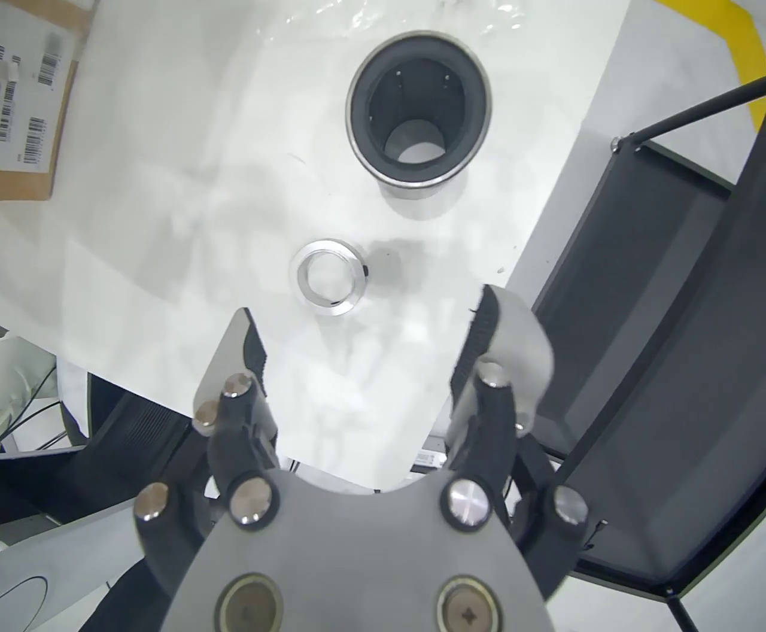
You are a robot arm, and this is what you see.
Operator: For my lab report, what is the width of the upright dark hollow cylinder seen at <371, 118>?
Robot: ~4.9 cm
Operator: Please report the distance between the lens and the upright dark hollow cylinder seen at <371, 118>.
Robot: ~10.6 cm
